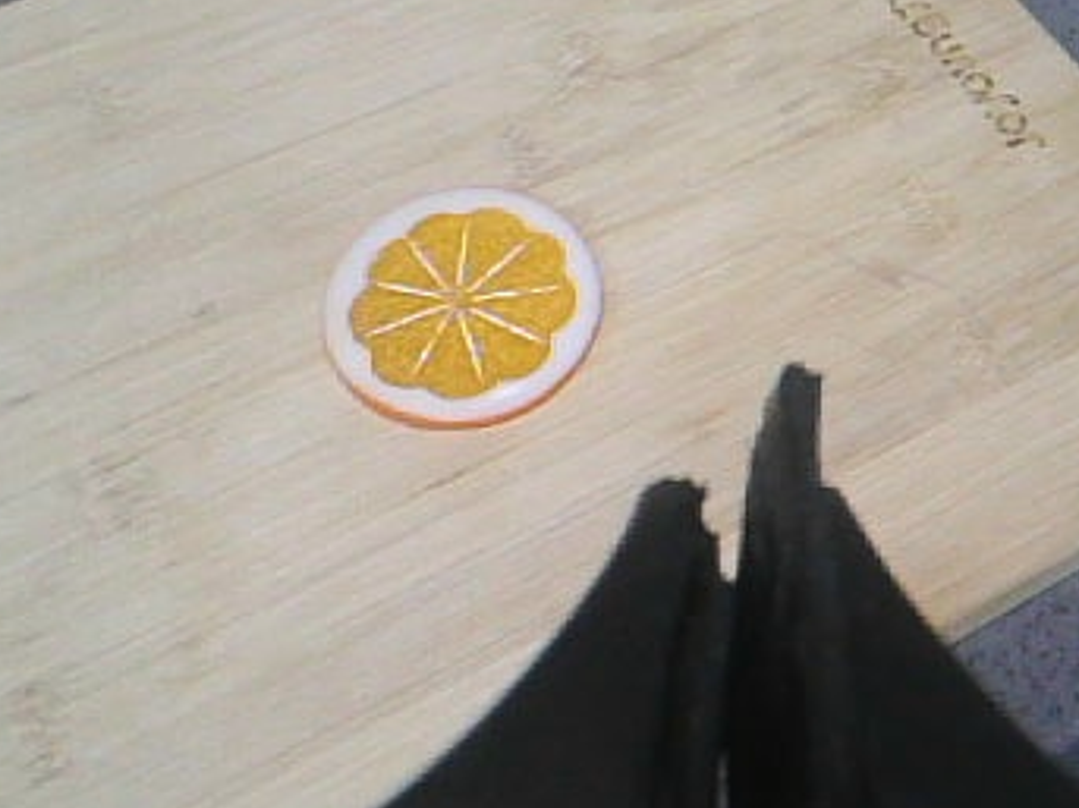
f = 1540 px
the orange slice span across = 5.6 cm
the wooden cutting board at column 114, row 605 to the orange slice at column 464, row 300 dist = 8.7 cm
